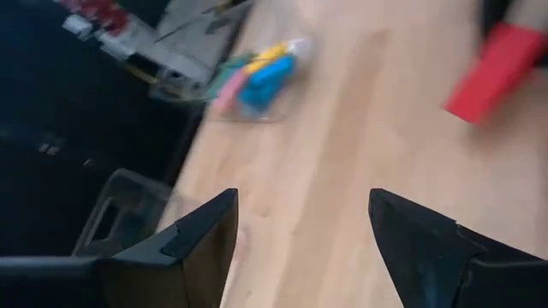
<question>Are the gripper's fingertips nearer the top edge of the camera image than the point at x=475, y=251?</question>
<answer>Yes.</answer>
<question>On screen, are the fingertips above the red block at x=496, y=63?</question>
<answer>No.</answer>
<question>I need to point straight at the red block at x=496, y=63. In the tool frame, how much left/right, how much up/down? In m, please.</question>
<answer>Right by 0.143 m and up by 0.051 m.</answer>
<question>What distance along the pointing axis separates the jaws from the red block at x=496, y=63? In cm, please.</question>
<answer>10.6 cm.</answer>
